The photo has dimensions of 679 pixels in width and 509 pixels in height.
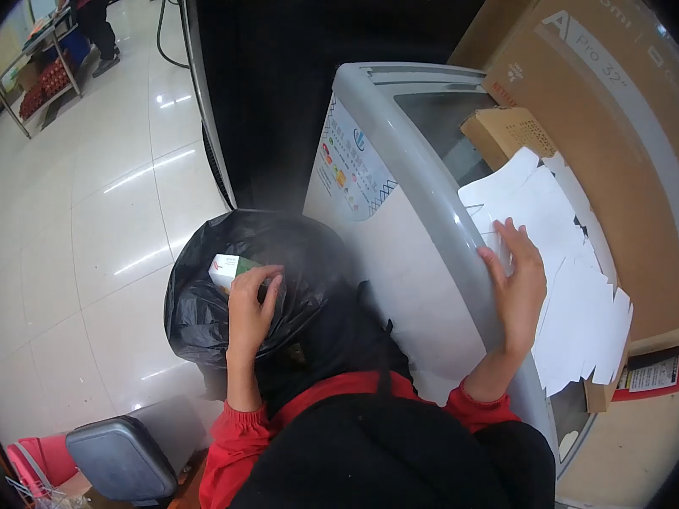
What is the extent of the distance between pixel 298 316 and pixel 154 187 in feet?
3.500

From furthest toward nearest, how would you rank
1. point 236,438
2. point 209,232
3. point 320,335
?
point 209,232 → point 320,335 → point 236,438

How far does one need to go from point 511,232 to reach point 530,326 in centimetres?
12.7

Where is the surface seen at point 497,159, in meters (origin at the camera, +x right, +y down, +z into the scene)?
(0.258, -0.153, 0.348)

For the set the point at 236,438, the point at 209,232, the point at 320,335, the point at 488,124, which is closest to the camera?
the point at 236,438

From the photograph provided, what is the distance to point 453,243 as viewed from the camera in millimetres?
319

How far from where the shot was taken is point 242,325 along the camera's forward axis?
320mm

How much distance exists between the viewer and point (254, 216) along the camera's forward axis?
1.907ft

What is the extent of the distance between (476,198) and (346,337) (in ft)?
1.079

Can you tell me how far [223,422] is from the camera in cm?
29.5

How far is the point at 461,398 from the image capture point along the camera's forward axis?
1.000 feet

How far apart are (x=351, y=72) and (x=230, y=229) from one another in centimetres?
43.5

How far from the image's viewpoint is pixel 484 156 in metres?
0.368

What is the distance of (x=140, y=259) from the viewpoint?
93.5 cm

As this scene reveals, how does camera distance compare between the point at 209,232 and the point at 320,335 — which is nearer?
the point at 320,335

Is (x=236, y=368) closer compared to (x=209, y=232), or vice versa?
(x=236, y=368)

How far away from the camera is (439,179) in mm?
317

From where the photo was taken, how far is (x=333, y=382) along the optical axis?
16.64 inches

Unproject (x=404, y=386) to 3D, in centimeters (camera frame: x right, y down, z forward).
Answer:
(11.9, 23.9, 42.1)

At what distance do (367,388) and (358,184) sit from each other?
356mm

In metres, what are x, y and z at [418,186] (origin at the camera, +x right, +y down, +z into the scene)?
(0.107, -0.091, 0.333)

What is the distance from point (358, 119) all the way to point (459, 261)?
263 mm
